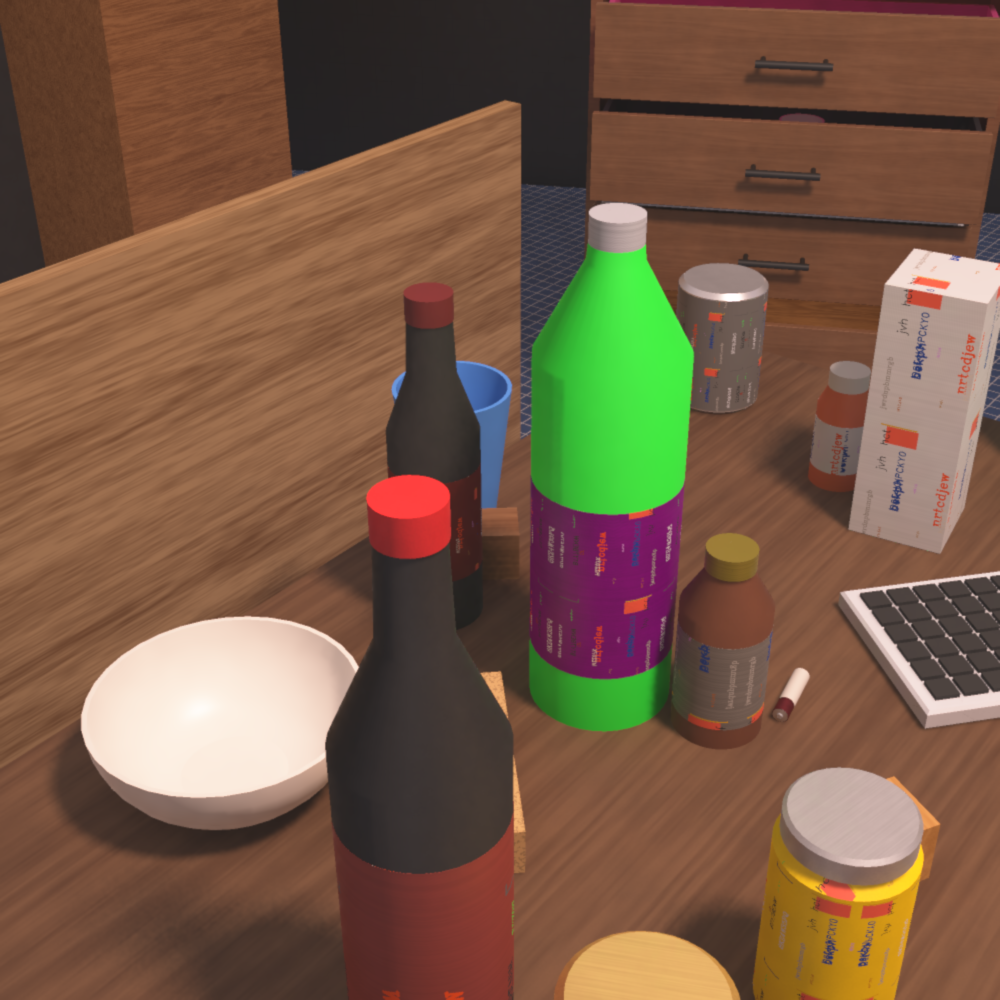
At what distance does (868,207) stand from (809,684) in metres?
1.33

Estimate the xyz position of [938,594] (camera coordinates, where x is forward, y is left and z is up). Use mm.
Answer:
(940, -293, -63)

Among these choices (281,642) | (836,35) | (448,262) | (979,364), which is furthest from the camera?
(836,35)

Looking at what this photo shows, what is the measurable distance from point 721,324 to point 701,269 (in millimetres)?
62

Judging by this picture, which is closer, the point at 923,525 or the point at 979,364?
the point at 979,364

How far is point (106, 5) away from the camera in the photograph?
2.37 m

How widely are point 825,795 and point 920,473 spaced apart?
0.42 meters

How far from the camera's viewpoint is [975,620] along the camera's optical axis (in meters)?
0.92

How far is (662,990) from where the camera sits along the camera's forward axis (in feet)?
1.82

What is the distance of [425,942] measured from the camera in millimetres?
574

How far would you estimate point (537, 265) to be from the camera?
10.400 feet

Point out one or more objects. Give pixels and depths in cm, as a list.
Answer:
- bottle (607, 484): 76.0 cm
- can (723, 334): 115.2 cm

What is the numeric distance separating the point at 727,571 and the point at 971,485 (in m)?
0.39

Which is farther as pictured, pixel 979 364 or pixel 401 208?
pixel 401 208

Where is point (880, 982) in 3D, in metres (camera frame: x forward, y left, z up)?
(0.633, -0.171, -0.217)

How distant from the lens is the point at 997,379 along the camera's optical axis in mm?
2674

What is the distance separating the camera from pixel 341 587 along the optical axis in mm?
981

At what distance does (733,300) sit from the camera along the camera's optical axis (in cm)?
113.6
